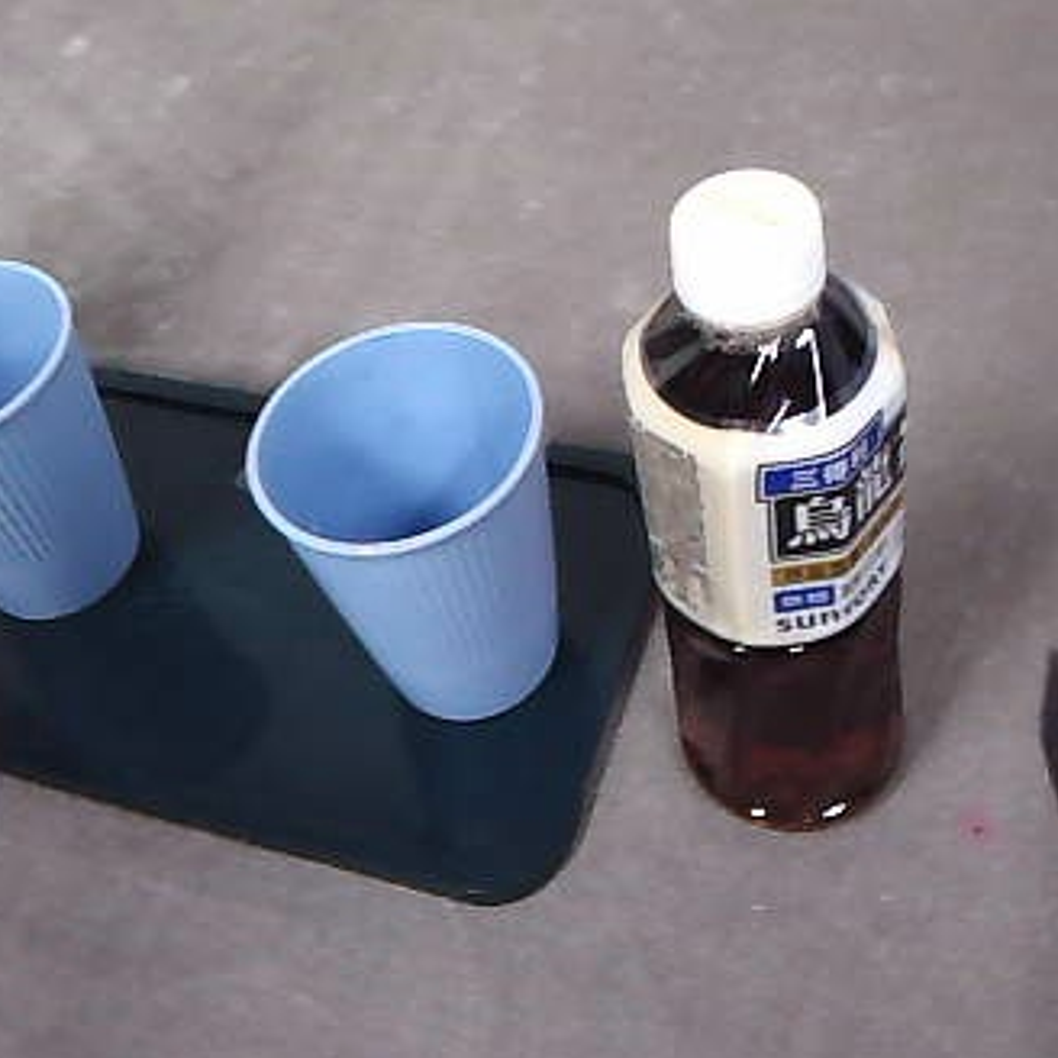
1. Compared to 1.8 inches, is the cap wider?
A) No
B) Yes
A
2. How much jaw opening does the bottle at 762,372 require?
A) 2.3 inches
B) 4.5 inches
A
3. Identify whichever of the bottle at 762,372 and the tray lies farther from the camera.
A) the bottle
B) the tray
B
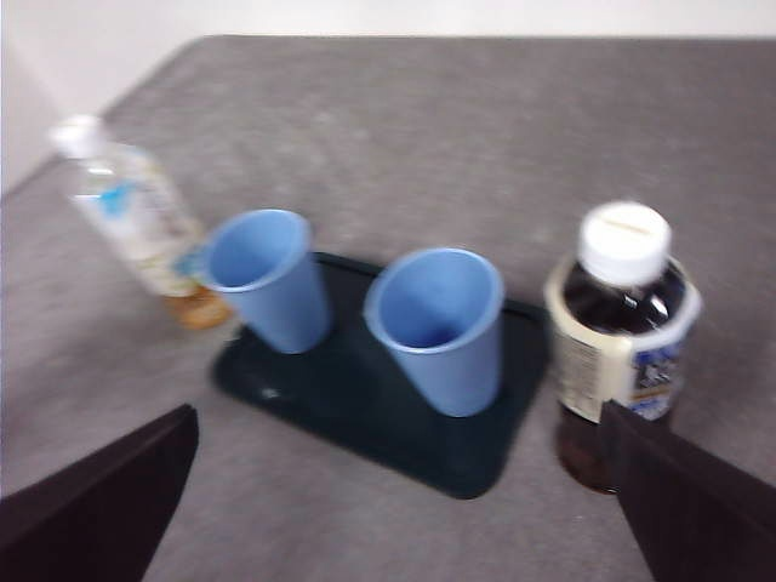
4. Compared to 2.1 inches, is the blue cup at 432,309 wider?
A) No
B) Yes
B
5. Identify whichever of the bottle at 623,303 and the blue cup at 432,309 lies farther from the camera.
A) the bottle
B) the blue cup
B
